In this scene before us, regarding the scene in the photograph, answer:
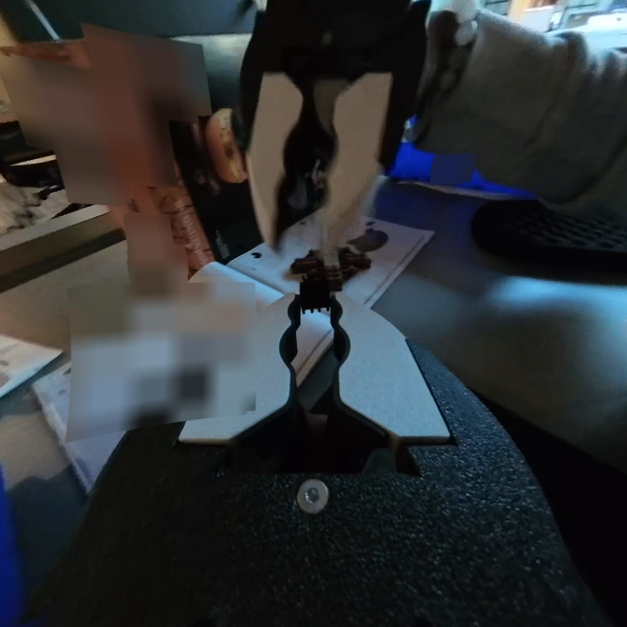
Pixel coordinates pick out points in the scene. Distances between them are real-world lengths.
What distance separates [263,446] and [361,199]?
120 mm

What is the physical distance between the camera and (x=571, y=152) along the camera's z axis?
190 mm

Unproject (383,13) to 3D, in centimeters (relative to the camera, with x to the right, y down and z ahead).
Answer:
(3.2, -14.0, 12.2)

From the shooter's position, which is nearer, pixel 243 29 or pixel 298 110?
pixel 298 110

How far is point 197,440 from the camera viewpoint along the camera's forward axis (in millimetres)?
64

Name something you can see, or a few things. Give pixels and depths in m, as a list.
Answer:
- open white booklet (390, 261): 0.298 m

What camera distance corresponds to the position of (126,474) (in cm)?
5.7

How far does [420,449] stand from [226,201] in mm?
290

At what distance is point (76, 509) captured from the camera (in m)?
0.148

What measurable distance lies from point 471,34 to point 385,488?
244mm

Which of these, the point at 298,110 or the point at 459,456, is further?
the point at 298,110

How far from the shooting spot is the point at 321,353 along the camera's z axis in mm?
205

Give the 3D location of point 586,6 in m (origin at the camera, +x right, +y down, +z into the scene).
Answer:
(3.694, -4.144, 3.553)

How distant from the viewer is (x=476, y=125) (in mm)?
195

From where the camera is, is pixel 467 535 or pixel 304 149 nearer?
pixel 467 535

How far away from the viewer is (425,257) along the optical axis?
0.299 m

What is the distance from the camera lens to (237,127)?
10.06 inches

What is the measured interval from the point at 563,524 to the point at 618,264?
0.878ft
